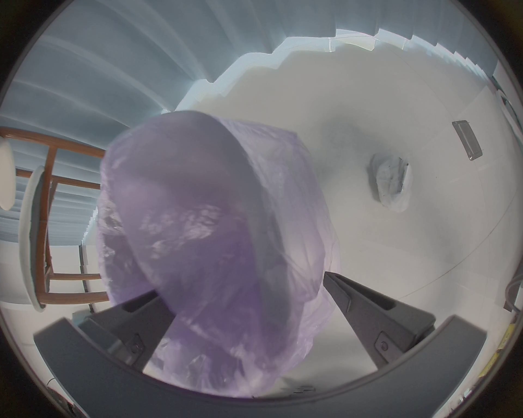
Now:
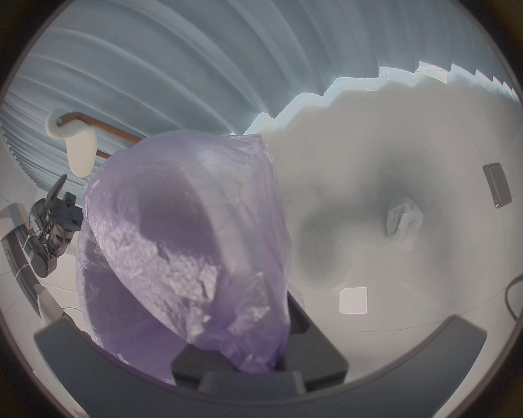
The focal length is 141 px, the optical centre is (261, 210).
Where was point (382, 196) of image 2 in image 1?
[360, 153]
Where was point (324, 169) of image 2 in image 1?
[284, 130]
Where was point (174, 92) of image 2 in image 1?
[93, 72]
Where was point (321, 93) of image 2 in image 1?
[270, 51]
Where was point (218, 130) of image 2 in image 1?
[146, 109]
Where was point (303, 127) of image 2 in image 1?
[251, 89]
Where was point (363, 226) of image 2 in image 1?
[346, 189]
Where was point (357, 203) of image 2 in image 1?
[334, 163]
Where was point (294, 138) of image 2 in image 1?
[242, 102]
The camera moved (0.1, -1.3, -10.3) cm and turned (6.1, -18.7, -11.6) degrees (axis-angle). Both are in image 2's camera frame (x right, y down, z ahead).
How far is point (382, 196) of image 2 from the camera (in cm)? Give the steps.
In image 1: (360, 153)
Lens distortion: too large to triangulate
Depth by eye ≈ 27.3 cm
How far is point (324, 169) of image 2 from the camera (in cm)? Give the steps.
In image 1: (284, 130)
Lens distortion: too large to triangulate
Depth by eye ≈ 38.6 cm
